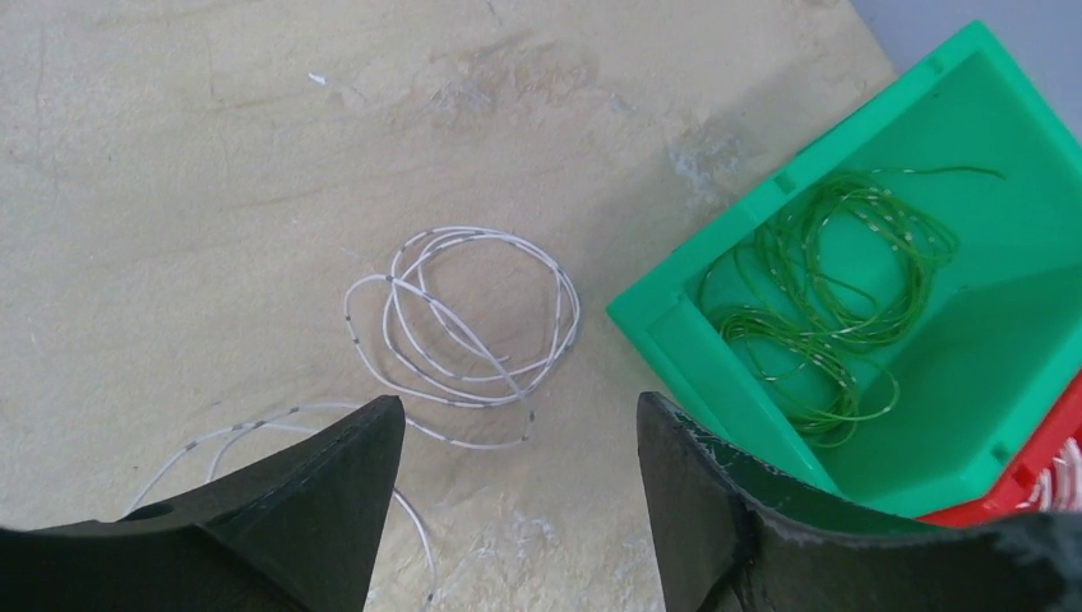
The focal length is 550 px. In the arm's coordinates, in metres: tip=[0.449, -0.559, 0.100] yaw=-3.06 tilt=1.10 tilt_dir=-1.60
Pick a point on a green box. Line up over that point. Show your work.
Green box: pixel (985, 362)
Going straight down, the gripper lands at: (487, 421)
Error right in the picture ≈ 0.188 m
Error up in the picture ≈ 0.022 m
Picture right, in the arm's axes = (cos(yaw), sin(yaw)) = (cos(-3.06), sin(-3.06)) = (-0.997, -0.082)
Picture up, in the arm's axes = (-sin(yaw), cos(yaw)) = (0.082, -0.997)
Move = error right × picture right + error up × picture up = 0.188 × (-0.997, -0.082) + 0.022 × (0.082, -0.997) = (-0.186, -0.037) m
Goal = tip + move = (0.449, -0.559) + (-0.186, -0.037) = (0.263, -0.596) m
Length of the move = √((-0.186)² + (-0.037)²) = 0.190 m
Already lined up (within 0.02 m)? 0.190 ≥ 0.02, so no
